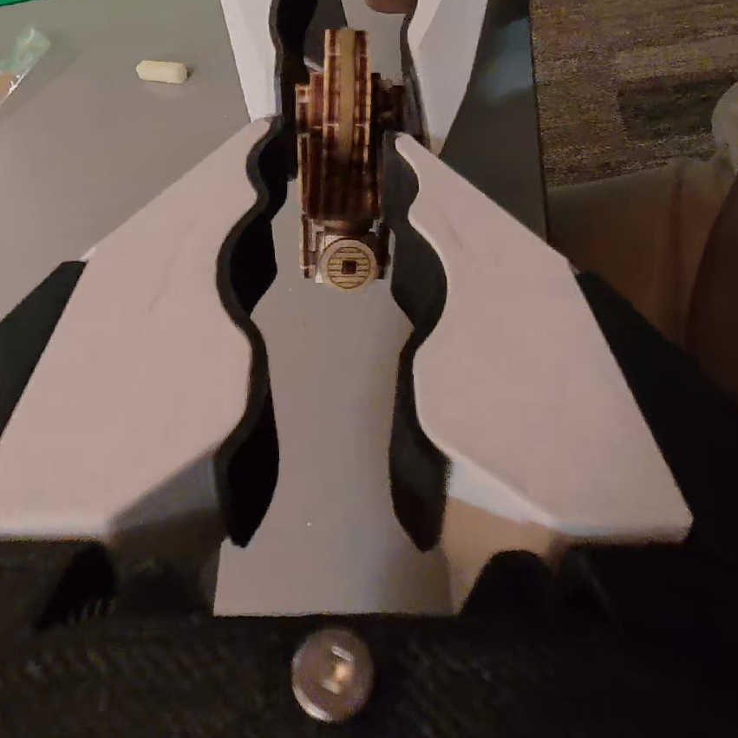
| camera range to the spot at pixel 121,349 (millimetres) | 82 |
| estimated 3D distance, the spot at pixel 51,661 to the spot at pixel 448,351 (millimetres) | 48 |
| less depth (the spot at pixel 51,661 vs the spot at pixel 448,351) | spot at pixel 51,661 |
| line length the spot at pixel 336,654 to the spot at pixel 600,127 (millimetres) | 1274 |
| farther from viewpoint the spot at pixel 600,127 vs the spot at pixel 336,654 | spot at pixel 600,127 |
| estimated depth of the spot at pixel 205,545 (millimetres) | 77 |
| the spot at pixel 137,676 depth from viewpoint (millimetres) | 56 |
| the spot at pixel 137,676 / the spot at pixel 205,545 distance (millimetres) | 21 |
